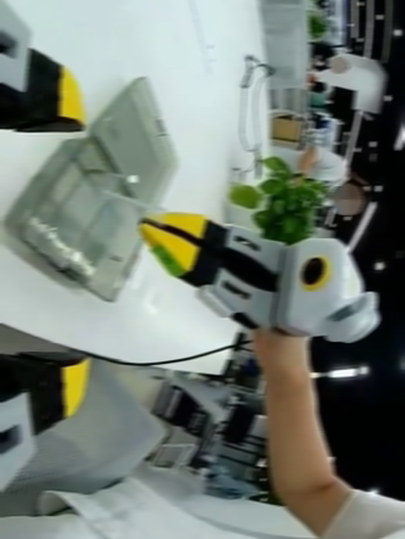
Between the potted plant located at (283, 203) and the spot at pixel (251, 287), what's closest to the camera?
the spot at pixel (251, 287)
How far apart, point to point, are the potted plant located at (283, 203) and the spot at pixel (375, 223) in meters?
roughly 4.727m
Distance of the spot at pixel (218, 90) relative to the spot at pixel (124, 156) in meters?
roughly 0.389m
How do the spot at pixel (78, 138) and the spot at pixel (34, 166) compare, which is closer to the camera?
the spot at pixel (34, 166)
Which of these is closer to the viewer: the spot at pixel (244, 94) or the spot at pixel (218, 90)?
the spot at pixel (218, 90)
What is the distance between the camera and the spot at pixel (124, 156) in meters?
roughly 0.269m
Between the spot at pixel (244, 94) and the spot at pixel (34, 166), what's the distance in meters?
roughly 0.714m
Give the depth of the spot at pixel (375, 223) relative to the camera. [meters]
roughly 4.147m
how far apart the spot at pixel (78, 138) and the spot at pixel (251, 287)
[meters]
roughly 0.230m
